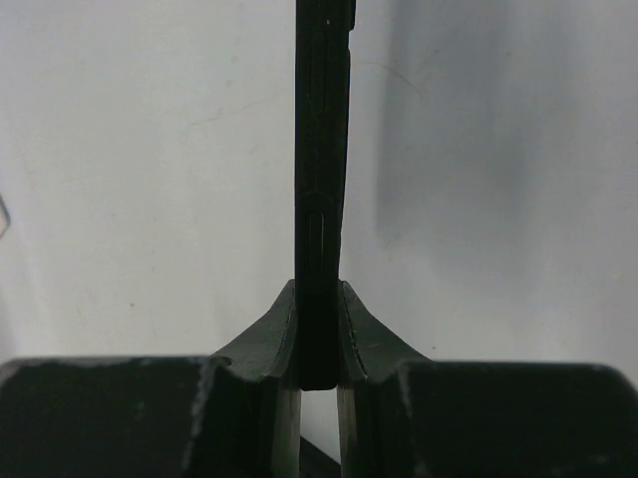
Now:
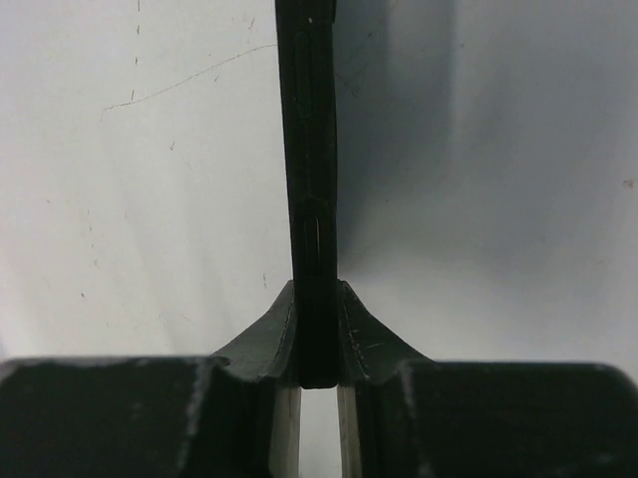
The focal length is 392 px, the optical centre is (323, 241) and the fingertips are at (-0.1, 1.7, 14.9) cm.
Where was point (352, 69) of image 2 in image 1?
[421, 77]
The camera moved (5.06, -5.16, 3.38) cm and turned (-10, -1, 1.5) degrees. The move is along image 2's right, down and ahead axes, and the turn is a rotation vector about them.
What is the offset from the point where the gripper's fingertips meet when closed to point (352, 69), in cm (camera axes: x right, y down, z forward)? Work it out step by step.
Same point in image 1: (421, 77)
Lens distortion: small
With the camera's turn undone = (421, 77) rotated by (10, 1, -1.5) degrees = (433, -15)
Parallax in y = -15 − 69 = -84 px
Pixels from centre = -15 − 241 = -256 px
Depth = (focal length × move down − pixels from centre × move ahead) / parallax = (392 × (-5.16) − (-256) × 3.38) / (-84) = (-2022.72 − (-865.28)) / (-84) = -1157.44 / (-84) = 13.8 cm
Right of the camera = (x − centre x) × depth / focal length = (352 − 323) × 13.8 / 392 = 1.0 cm
Down from the camera = (y − centre y) × depth / focal length = (69 − 241) × 13.8 / 392 = -6.1 cm
Offset = (right, down, depth) − fingertips = (1.0, -6.1, 13.8) − (-0.1, 1.7, 14.9) = (1.1, -7.8, -1.1) cm
Between the fingers? no
